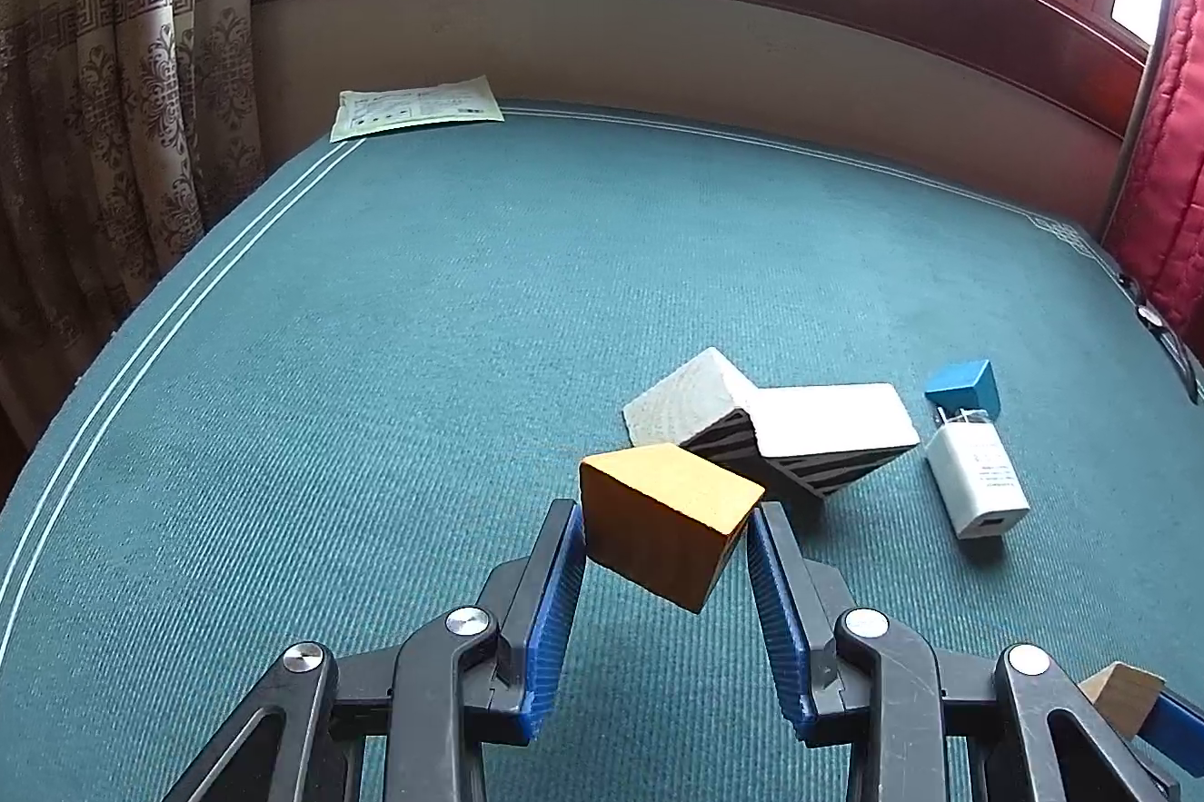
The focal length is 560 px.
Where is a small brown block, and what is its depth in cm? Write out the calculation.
Location: (663, 514)
Edge pixels: (580, 472), (730, 551)
Apparent span = sqrt((730 - 580)^2 + (551 - 472)^2) = 170 px
Actual span: about 3.1 cm
Distance from the camera = focal length * actual span / apparent span = 560 * 3.1 / 170 = 10.2 cm
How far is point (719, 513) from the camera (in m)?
0.10
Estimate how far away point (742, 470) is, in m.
0.20
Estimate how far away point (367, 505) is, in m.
0.16
